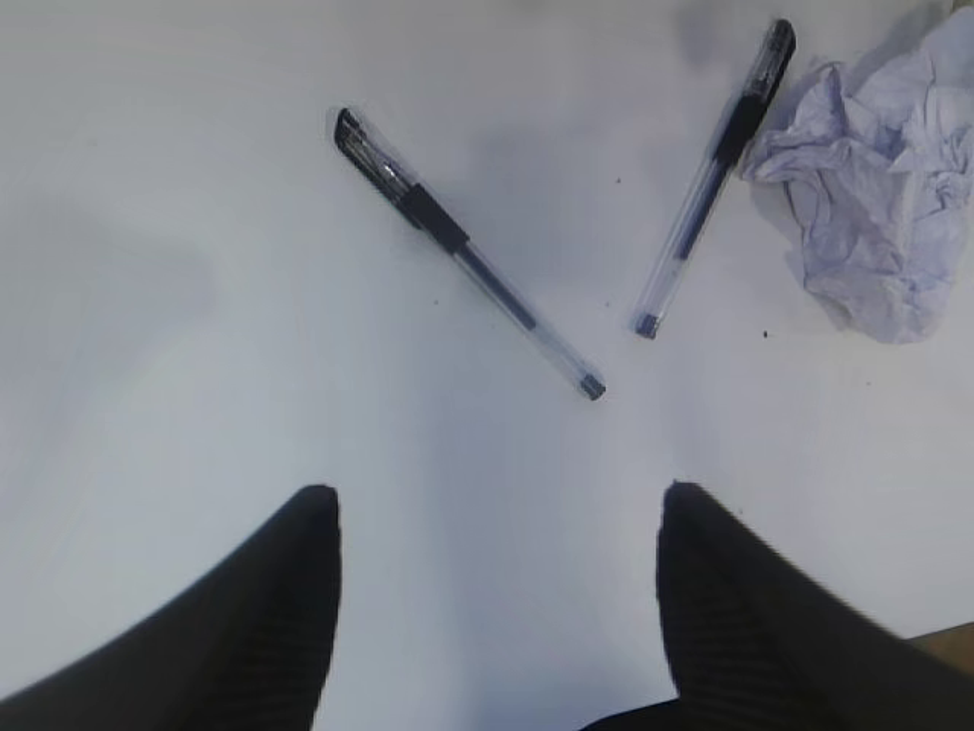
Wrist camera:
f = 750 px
Q1. If the end effector wanted to touch the pen at (356, 137), how should it shift along each of its own axes?
[A] 2.1in left, then 1.6in up, then 7.8in forward [B] 2.1in right, then 1.6in up, then 7.8in forward [C] 2.1in right, then 1.6in down, then 7.8in forward [D] 2.1in left, then 1.6in down, then 7.8in forward
A1. A

Q2. Measure how far the paper at (871, 160) is from the gripper's fingertips.
[A] 5.2in [B] 16.6in [C] 9.3in
A2. C

